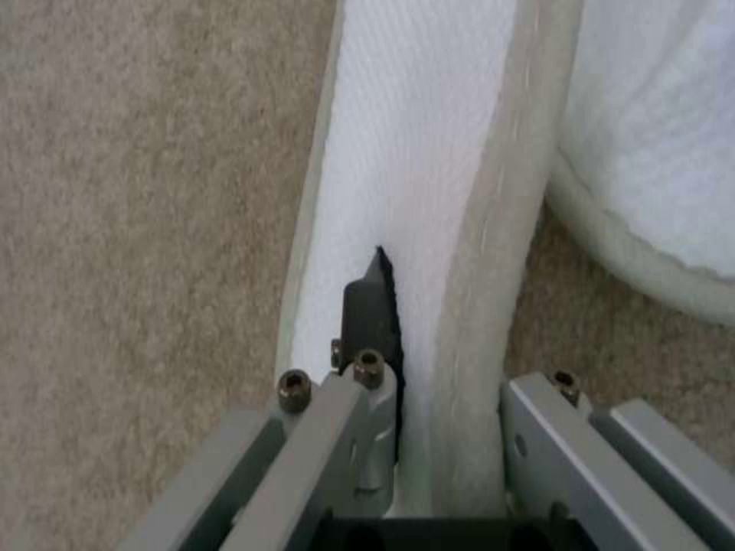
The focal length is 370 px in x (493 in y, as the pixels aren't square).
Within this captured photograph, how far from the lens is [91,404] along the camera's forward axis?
6.95 inches

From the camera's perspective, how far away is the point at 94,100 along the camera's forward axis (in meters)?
0.19

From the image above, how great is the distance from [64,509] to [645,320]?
0.25 meters

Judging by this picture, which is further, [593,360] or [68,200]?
[68,200]

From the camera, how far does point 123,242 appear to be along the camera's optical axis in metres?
0.18

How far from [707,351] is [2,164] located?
0.32 meters

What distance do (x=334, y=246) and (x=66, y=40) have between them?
7.07 inches

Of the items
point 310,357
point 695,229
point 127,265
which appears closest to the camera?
point 695,229

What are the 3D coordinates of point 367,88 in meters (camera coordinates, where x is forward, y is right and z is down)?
(0.137, 0.000, -0.051)

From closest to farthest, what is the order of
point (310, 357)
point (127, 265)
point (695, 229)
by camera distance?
1. point (695, 229)
2. point (310, 357)
3. point (127, 265)

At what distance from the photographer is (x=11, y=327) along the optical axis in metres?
0.20

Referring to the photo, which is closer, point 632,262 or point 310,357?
point 632,262

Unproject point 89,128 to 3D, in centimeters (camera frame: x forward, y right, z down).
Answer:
(18.8, -14.2, -5.5)

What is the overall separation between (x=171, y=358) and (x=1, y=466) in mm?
117

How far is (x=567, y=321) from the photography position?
11.8cm

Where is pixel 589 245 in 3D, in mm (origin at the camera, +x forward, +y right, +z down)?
(115, 68, -6)

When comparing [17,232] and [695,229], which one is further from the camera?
[17,232]

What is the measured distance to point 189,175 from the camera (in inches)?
6.53

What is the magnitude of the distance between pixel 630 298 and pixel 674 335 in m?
0.01

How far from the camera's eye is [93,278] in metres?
0.18

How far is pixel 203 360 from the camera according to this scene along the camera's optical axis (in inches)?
6.22

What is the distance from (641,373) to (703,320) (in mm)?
20

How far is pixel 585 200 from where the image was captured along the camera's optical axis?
4.44 inches
